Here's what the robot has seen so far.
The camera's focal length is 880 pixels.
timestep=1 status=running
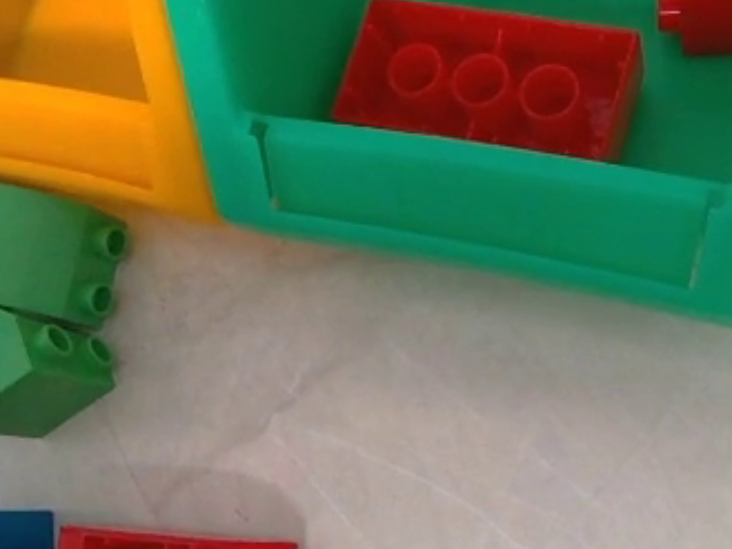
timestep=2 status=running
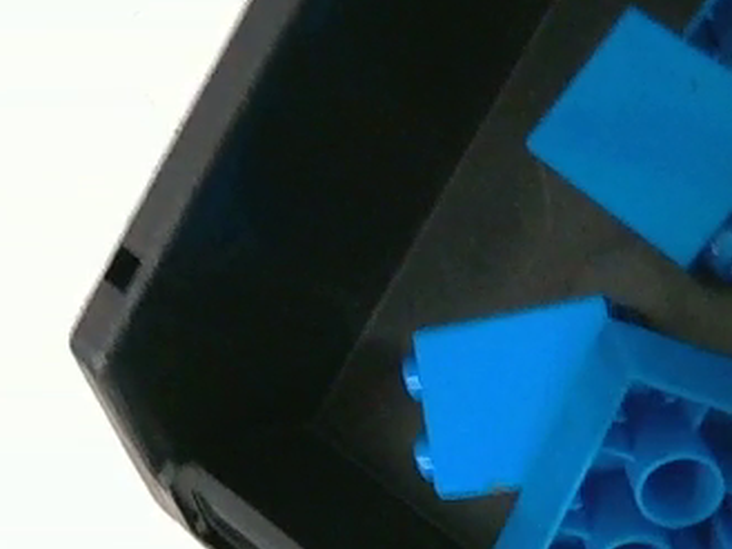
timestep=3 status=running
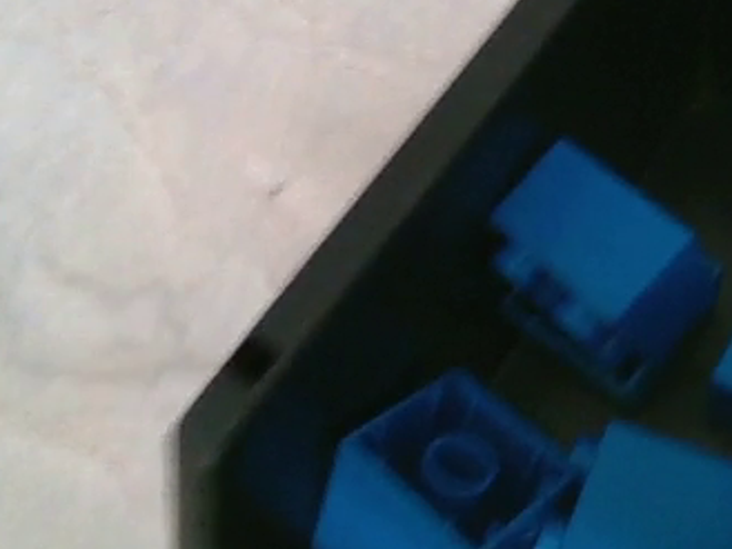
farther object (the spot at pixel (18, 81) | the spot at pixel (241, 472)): The spot at pixel (18, 81)
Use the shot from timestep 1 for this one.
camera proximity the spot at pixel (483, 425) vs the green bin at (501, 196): The green bin at (501, 196)
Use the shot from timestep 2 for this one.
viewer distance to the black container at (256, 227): 15.9 cm
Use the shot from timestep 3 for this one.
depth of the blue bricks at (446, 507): 15.3 cm
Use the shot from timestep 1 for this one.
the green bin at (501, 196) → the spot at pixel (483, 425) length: 6.0 cm
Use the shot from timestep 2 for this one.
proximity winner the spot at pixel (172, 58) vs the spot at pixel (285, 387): The spot at pixel (285, 387)
